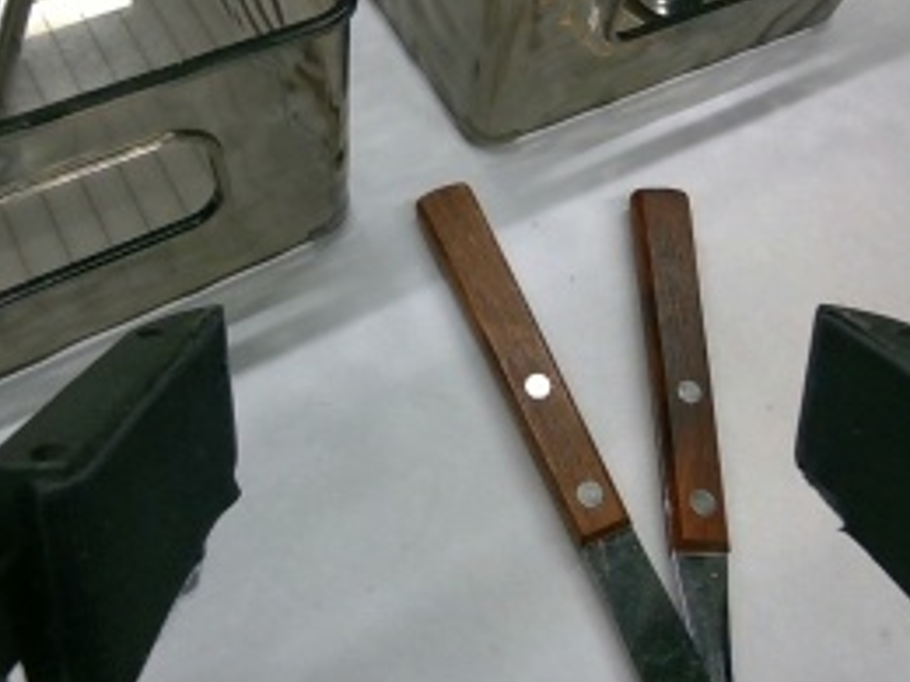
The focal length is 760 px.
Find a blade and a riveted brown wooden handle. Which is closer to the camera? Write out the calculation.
Blade: pixel (652, 631), depth ≈ 15.9 cm
Riveted brown wooden handle: pixel (460, 236), depth ≈ 19.6 cm
Compare the depths: 15.9 < 19.6
Closer to the camera: blade
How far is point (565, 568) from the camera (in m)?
0.169
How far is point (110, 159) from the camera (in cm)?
13.5
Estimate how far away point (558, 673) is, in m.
0.159
